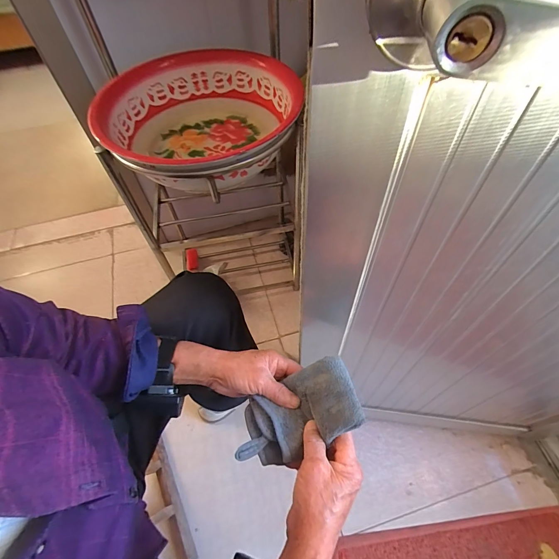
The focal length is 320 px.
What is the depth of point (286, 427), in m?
0.37
